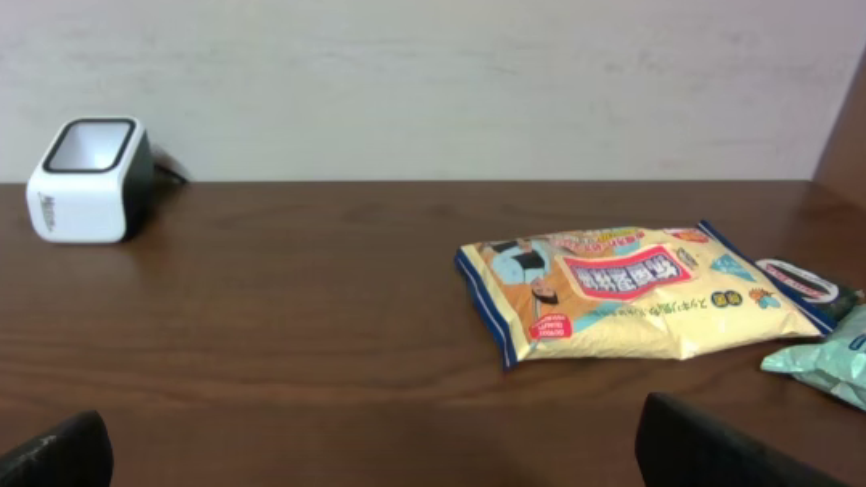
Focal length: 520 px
Query: What about the yellow snack packet seen at column 641, row 293, within 0.2 meters of the jaw tips? True or false?
Result: false
Query: Would you say the white barcode scanner seen at column 92, row 182 is less than 0.2 meters from the gripper's fingertips? True or false?
Result: false
Query: Tell me the sideways offset of the pale green packet seen at column 834, row 365 relative to the end effector.
Result: 0.290 meters right
Query: Still short of the pale green packet seen at column 834, row 365 after the jaws advance 0.4 meters straight ahead? True or false?
Result: false
